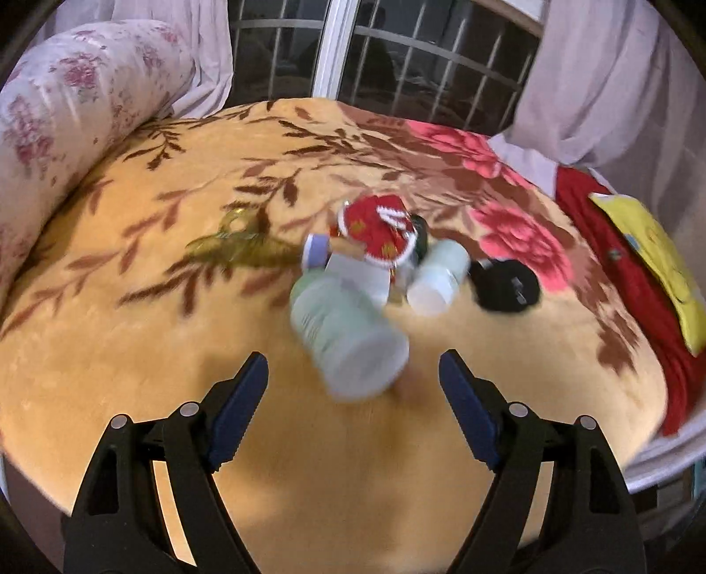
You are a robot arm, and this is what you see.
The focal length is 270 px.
Q: what depth is the point at (197, 370) at
A: About 0.132 m.
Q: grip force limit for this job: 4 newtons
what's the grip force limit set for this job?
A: the grip force limit is 4 newtons.
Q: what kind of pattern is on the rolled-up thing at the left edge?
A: it has pinkish-red flowers scattered over a pale background.
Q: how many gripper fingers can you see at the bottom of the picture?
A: two fingers
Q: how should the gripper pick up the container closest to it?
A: close the fingers gently around its sides and lift it slowly so it doesn't slip or get squashed.
